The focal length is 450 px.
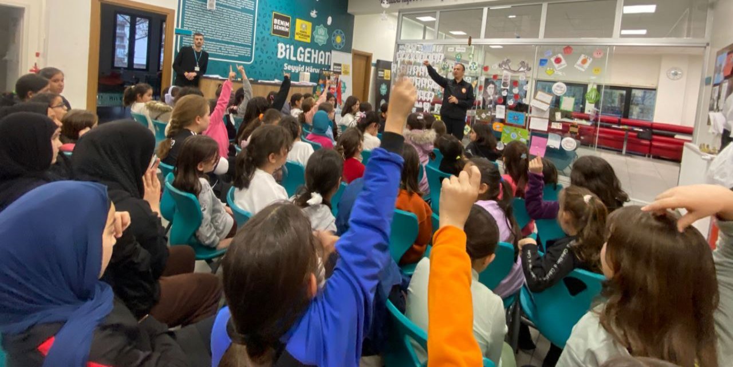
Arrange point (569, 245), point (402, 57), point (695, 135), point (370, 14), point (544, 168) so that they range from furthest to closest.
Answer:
point (370, 14) → point (402, 57) → point (695, 135) → point (544, 168) → point (569, 245)

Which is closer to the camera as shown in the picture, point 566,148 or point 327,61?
point 566,148

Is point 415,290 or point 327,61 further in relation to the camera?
point 327,61

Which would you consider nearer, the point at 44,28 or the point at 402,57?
the point at 44,28

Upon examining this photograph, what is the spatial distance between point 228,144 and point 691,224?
393 cm

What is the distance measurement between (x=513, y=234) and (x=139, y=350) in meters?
1.80

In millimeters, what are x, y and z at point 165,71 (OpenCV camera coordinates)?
(-3453, -1911, 7734)

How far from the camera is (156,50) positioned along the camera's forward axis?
7719 millimetres

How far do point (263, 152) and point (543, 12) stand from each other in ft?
20.8

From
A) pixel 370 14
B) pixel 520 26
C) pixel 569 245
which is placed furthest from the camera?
pixel 370 14

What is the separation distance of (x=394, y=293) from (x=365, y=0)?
9578mm

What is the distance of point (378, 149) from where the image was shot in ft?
3.57

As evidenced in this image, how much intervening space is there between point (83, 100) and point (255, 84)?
8.98ft

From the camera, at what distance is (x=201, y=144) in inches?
97.5

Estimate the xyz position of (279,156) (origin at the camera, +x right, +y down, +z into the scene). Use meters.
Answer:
(-0.53, -0.16, 2.73)

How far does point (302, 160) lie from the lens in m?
3.67

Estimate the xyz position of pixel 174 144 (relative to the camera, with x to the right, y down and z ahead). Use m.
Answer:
(-1.30, -0.27, 3.05)

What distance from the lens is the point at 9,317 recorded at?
3.18 feet

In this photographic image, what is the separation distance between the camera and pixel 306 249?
899 millimetres

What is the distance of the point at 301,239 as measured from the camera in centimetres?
90

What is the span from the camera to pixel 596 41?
6664 millimetres

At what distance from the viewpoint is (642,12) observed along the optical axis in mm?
7039

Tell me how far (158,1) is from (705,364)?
27.5 ft
